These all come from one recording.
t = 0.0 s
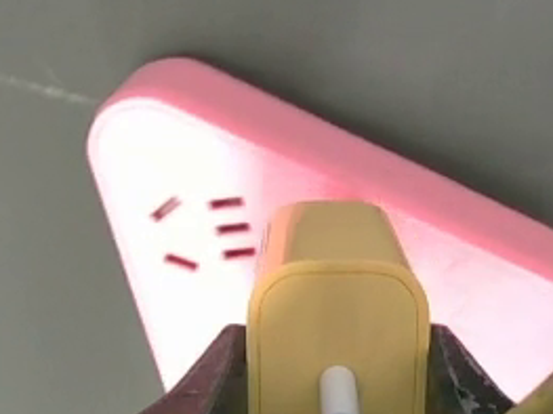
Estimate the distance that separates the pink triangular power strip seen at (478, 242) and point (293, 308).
7.4 cm
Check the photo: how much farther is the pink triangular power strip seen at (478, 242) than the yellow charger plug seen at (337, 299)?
6.1 cm
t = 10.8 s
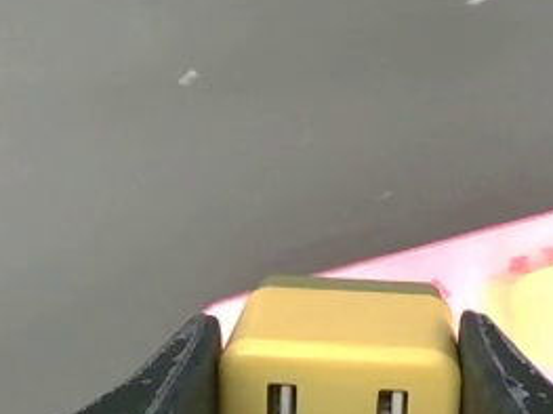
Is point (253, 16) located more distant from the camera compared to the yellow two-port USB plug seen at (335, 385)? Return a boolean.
true
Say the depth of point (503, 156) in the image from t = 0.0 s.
21.8 cm
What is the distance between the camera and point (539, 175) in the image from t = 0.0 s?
22.0 cm
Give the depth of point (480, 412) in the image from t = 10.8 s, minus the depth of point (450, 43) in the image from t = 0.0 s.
-9.0 cm
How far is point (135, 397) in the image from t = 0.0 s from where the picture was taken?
24.5 cm
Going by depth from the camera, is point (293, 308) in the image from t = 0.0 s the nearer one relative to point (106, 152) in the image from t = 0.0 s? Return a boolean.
true
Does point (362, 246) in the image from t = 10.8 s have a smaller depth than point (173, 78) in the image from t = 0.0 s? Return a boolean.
false
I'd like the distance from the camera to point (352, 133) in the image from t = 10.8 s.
29.1 cm
